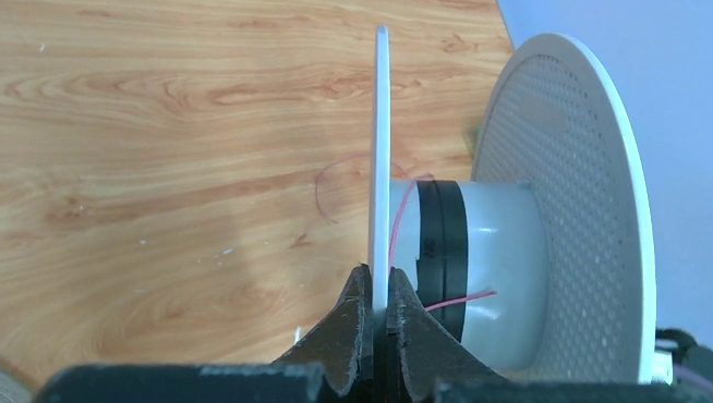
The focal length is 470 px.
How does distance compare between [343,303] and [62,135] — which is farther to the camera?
[62,135]

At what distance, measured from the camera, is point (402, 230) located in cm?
16.7

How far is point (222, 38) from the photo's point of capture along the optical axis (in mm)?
494

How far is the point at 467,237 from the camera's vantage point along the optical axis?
0.541 ft

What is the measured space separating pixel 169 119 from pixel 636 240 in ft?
1.352

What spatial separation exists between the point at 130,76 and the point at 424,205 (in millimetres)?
358

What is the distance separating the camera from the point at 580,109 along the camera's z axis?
0.473ft

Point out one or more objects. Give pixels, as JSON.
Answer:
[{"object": "thin pink cable", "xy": [398, 218]}]

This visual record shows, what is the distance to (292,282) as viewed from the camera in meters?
0.457

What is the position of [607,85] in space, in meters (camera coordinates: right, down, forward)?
(0.071, -0.033, 0.131)

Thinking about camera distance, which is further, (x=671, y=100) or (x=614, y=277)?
(x=671, y=100)

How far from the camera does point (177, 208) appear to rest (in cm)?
41.8

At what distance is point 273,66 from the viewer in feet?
1.700

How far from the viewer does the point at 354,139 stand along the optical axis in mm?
551

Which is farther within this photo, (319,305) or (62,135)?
(319,305)

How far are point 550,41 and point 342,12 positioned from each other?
0.476 metres

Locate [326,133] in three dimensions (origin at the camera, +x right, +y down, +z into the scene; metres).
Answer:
(-0.032, -0.075, 0.531)

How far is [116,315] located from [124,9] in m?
0.274
